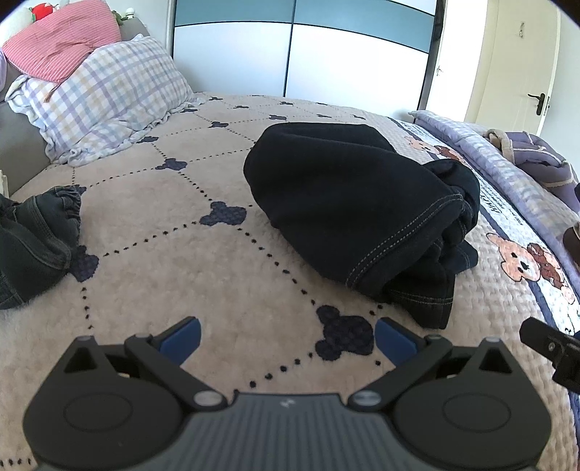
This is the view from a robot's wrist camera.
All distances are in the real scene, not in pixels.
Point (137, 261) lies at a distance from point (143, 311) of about 7.2 cm.
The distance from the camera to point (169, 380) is 6.3 cm.
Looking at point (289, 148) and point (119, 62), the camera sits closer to point (289, 148).
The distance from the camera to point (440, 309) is 22.7 cm.
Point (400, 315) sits 25.2 cm from the camera.
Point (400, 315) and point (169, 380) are 24.1 cm apart.
